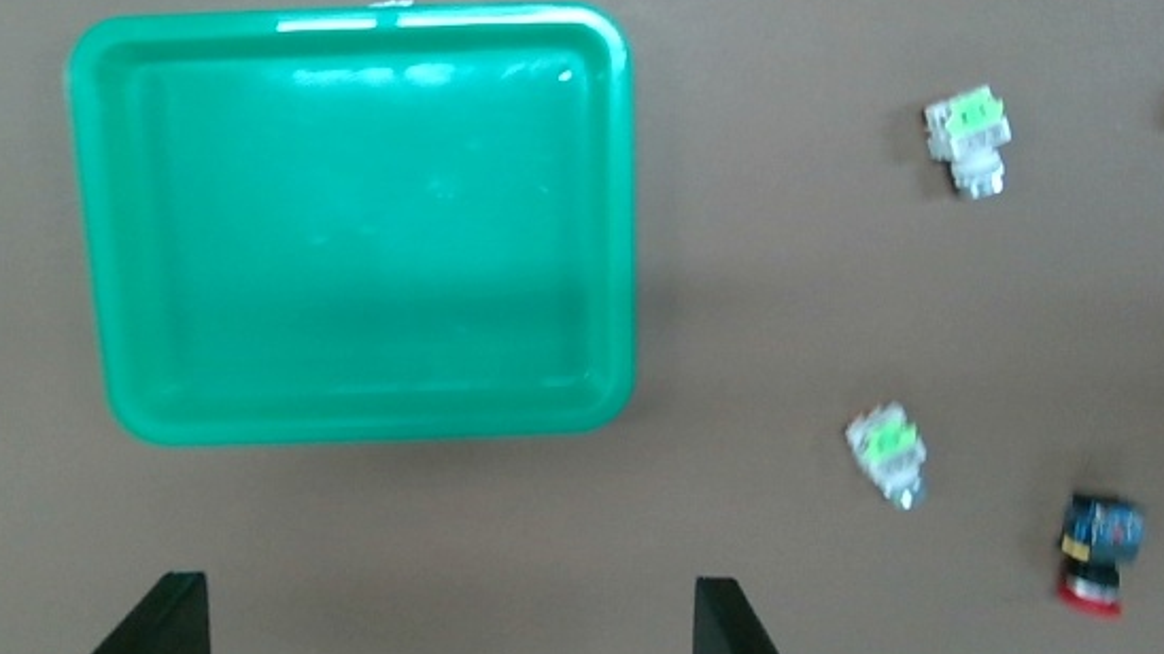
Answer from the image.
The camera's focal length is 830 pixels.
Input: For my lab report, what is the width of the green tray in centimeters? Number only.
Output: 33.6
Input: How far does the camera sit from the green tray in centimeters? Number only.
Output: 49.4
